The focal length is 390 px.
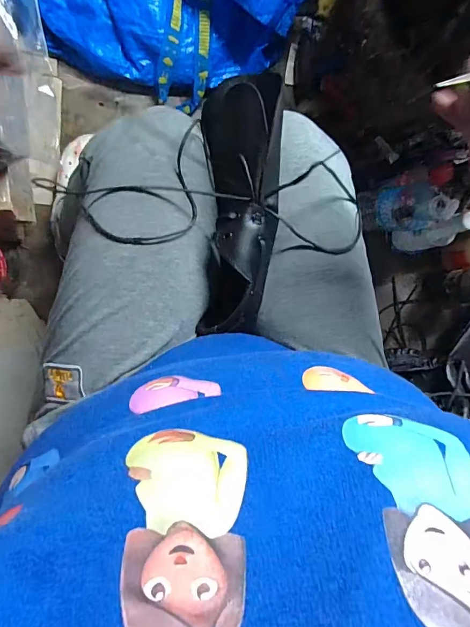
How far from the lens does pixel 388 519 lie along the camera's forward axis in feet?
0.49

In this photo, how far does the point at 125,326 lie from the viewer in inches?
12.54

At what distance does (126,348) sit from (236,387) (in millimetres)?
126

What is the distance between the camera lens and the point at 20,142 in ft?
1.63

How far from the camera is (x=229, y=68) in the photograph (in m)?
0.73

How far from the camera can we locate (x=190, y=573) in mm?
136

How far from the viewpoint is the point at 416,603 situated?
132 millimetres

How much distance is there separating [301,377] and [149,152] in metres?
0.23

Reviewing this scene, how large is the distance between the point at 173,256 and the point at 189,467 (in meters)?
0.20

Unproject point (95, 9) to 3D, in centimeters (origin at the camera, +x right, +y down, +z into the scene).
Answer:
(-23.2, -50.3, 65.1)

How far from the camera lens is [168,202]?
333 mm

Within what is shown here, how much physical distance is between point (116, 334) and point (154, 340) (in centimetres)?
3.1

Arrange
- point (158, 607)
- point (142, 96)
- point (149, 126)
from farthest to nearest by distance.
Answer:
point (142, 96) → point (149, 126) → point (158, 607)

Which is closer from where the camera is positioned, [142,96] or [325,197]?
[325,197]

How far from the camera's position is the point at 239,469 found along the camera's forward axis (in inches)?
6.41

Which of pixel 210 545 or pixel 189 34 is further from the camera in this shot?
pixel 189 34

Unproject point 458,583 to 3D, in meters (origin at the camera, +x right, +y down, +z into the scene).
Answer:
(0.079, 0.095, 0.138)

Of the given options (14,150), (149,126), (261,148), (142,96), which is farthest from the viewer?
(142,96)

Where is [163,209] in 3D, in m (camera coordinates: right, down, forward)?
(-0.060, -0.087, 0.331)

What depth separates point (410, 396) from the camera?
0.770 feet

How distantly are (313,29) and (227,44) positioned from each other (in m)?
0.16
